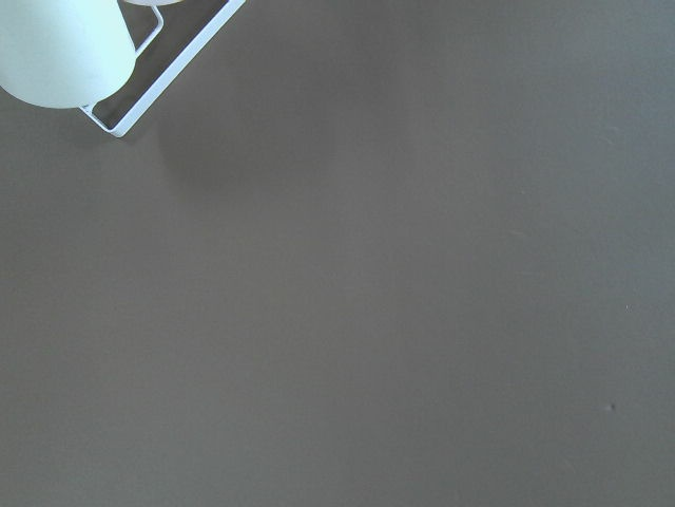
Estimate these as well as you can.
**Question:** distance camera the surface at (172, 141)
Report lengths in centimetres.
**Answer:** around 35.4 centimetres

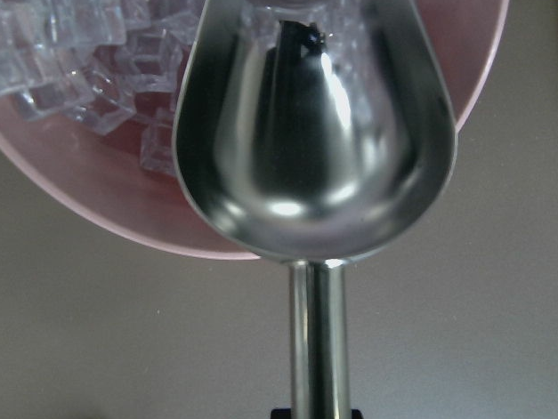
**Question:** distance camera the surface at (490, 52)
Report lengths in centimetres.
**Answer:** around 17.3 centimetres

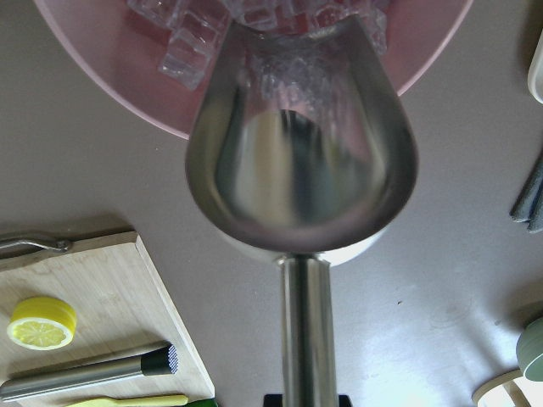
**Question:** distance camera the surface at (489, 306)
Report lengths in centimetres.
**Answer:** around 54.4 centimetres

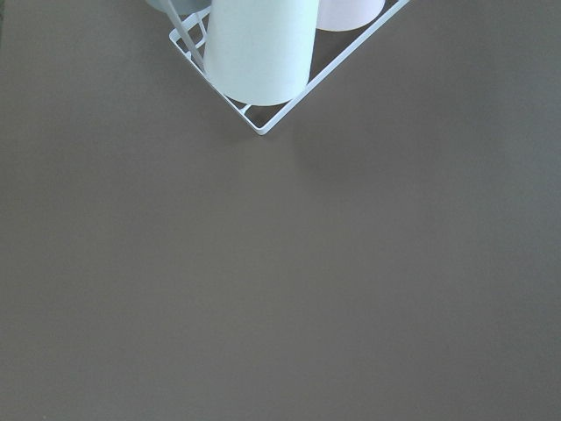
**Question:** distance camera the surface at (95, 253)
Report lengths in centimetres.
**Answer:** around 38.8 centimetres

